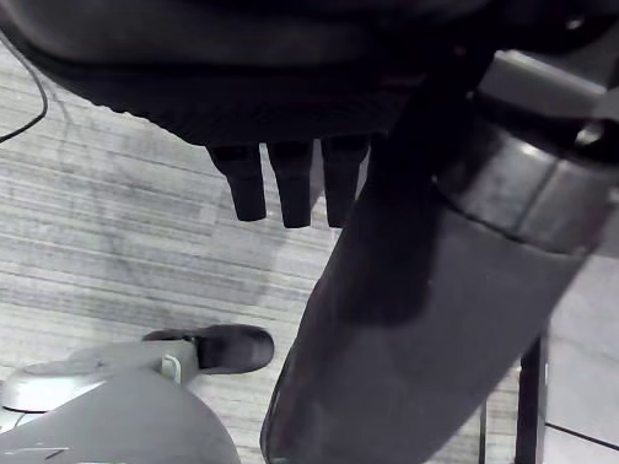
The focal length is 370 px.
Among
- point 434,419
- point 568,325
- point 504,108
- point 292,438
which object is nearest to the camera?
point 504,108

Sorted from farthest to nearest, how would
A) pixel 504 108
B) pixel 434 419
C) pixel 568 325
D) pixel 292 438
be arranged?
pixel 568 325
pixel 292 438
pixel 434 419
pixel 504 108

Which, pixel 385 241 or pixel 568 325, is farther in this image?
pixel 568 325

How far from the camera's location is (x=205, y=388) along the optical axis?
57.2cm

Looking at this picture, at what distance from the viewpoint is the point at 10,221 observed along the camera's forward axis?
0.627 meters

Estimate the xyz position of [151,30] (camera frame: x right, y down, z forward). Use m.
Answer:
(-0.022, -0.028, 0.053)

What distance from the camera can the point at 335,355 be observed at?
7.5 centimetres

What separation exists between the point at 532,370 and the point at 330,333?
696mm

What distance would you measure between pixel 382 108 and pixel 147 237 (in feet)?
2.100

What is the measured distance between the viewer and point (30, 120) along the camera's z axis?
65.8 cm

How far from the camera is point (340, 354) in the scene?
0.074 m

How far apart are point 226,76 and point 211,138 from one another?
1.03 inches

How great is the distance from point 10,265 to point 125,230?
18.0 centimetres

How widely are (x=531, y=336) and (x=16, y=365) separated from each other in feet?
2.446

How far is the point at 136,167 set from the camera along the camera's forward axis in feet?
2.178

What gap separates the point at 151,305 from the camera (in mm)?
628

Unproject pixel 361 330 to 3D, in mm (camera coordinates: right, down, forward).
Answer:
(10, 19, 68)

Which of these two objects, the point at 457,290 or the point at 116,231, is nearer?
the point at 457,290

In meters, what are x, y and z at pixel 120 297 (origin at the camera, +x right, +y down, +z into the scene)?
(-0.309, 0.109, 0.624)

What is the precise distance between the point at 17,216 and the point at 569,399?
91.5 cm

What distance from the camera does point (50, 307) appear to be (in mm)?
612

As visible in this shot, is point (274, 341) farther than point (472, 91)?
Yes

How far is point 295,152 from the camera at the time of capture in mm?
127
